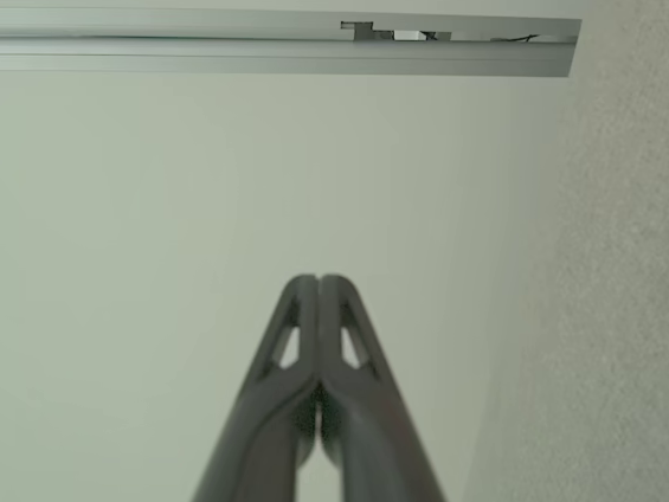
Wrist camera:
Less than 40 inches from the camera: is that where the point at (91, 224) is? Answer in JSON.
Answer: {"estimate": true}
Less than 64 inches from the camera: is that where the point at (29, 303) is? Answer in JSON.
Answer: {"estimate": true}
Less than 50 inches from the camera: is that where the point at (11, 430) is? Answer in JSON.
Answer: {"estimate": true}
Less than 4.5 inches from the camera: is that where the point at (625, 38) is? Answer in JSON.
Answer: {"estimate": false}
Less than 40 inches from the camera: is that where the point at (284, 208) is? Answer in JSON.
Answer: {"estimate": true}
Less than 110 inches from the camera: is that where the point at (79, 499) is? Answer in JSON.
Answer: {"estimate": true}
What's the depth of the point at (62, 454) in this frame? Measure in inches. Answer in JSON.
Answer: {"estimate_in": 42.7}
